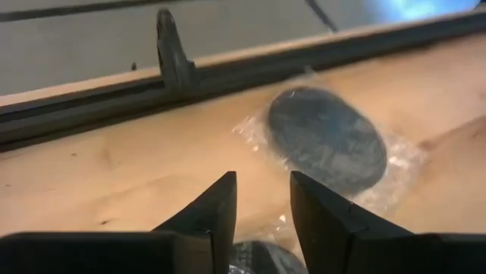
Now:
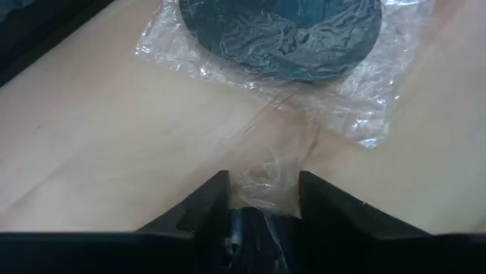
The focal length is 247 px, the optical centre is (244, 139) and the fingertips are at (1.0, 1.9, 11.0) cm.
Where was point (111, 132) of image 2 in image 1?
[199, 172]
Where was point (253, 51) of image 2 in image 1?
[304, 157]
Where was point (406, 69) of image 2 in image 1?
[396, 203]
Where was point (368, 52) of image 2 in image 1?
[374, 183]
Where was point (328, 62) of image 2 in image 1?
[349, 180]
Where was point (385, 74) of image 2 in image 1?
[382, 202]
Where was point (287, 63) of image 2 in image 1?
[323, 172]
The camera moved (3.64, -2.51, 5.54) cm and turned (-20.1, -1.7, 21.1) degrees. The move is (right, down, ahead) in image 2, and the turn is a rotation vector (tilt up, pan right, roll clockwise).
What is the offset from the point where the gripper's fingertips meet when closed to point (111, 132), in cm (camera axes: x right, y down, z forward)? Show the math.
Same point in image 1: (199, 172)
Lens distortion: small
Corrected for the turn = (199, 172) rotated by (20.1, 1.7, -21.1) degrees = (205, 99)
Disparity in x = 205 - 111 = 94 px
Pixels from centre = 205 - 244 = -39 px
Depth = (focal length * move right - pixels from centre * move ahead) / disparity = (247 * 3.64 - (-39) * 5.54) / 94 = (899.08 - (-216.06)) / 94 = 1115.14 / 94 = 11.9 cm
Right of the camera = (x - centre x) * depth / focal length = (111 - 244) * 11.9 / 247 = -6.4 cm
Down from the camera = (y - centre y) * depth / focal length = (132 - 139) * 11.9 / 247 = -0.3 cm
From the fingertips = (right, down, depth) - fingertips = (-6.4, -0.3, 11.9) - (1.0, 1.9, 11.0) = (-7.4, -2.2, 0.9) cm
Between the fingers? no
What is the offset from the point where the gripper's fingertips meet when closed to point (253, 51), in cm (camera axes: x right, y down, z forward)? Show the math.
Same point in image 1: (304, 157)
Lens distortion: small
Corrected for the turn = (304, 157) rotated by (20.1, 1.7, -21.1) degrees = (301, 44)
Disparity in x = 301 - 253 = 48 px
Pixels from centre = 301 - 244 = 57 px
Depth = (focal length * move right - pixels from centre * move ahead) / disparity = (247 * 3.64 - 57 * 5.54) / 48 = (899.08 - 315.78) / 48 = 583.3 / 48 = 12.2 cm
Right of the camera = (x - centre x) * depth / focal length = (253 - 244) * 12.2 / 247 = 0.4 cm
Down from the camera = (y - centre y) * depth / focal length = (51 - 139) * 12.2 / 247 = -4.3 cm
From the fingertips = (right, down, depth) - fingertips = (0.4, -4.3, 12.2) - (1.0, 1.9, 11.0) = (-0.6, -6.2, 1.2) cm
Between the fingers? no
